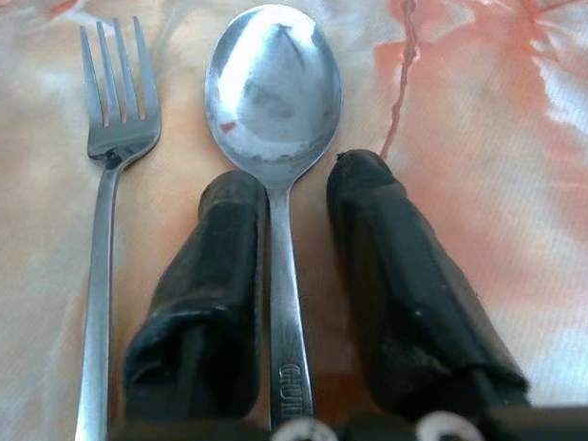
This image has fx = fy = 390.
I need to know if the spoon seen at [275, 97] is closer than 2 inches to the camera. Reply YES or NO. NO
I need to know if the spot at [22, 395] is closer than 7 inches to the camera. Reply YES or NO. YES
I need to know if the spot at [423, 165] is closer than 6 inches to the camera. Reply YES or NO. YES
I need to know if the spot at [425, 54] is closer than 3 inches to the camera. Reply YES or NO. NO
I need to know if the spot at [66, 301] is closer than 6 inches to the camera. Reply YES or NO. YES
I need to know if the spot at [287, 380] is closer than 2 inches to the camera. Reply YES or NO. NO
